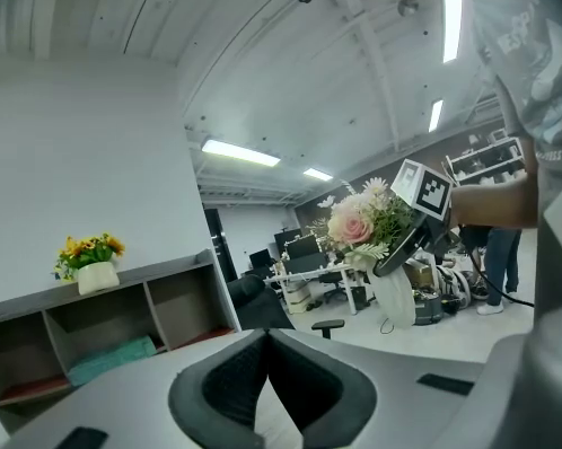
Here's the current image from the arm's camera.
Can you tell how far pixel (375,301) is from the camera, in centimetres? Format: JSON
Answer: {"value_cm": 228.1}
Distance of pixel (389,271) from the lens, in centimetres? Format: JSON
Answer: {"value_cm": 24.0}
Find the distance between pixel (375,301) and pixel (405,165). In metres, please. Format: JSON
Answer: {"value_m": 2.700}
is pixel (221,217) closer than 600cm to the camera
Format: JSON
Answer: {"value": true}
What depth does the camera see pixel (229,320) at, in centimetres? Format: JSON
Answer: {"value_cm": 57.2}
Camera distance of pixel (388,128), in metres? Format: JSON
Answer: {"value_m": 2.965}
